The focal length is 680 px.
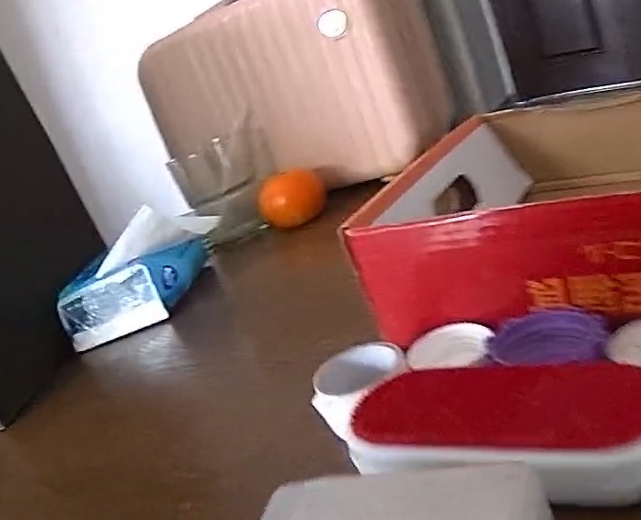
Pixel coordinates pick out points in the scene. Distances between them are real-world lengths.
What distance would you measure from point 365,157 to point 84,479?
0.430 meters

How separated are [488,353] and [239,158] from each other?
0.480 m

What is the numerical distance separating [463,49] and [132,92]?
6.517ft

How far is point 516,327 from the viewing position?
29.0 centimetres

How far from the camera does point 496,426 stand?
0.221 meters

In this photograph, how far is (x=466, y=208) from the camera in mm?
444

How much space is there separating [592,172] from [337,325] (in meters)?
0.223

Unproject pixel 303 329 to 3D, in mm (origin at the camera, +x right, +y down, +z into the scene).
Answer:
(-11, 43, 432)

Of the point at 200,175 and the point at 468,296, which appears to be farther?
the point at 200,175

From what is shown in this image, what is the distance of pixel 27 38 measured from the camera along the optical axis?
11.692 ft

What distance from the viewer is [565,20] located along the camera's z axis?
171.60 inches

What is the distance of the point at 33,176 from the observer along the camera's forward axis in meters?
0.622

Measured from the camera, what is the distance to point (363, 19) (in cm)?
62.1

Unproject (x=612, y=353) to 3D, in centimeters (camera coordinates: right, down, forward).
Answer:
(12.0, 3.6, 26.3)

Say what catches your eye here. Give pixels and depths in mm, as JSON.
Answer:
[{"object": "red-topped lint brush", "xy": [510, 410], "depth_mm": 226}]

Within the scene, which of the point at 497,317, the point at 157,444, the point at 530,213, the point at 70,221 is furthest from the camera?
the point at 70,221

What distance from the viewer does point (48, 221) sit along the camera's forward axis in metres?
0.623

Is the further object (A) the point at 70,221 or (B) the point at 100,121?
(B) the point at 100,121
